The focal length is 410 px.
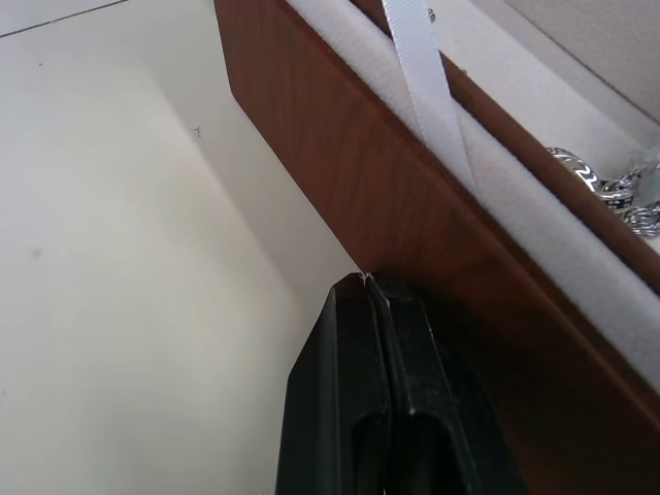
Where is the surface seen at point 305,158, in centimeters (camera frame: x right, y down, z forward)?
(-0.6, -2.2, 10.0)

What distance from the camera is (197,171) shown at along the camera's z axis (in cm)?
12.3

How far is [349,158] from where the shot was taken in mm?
82

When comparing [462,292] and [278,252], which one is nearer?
[462,292]

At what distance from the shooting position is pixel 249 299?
0.11m

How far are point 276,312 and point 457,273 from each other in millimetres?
52

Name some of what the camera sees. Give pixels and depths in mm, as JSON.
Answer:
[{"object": "white ribbon", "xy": [422, 83], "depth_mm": 60}]

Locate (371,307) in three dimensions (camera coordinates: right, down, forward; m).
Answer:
(0.007, 0.011, 0.072)

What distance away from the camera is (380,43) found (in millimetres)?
66

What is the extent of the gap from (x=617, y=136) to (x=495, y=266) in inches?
4.65

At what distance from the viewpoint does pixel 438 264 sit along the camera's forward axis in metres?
0.07

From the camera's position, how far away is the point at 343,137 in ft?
0.26

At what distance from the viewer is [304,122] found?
0.09 metres

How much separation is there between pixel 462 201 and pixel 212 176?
8.3 cm

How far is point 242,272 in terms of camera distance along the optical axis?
11.0 centimetres

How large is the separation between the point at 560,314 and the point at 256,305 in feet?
0.23

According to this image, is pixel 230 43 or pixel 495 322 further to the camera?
pixel 230 43
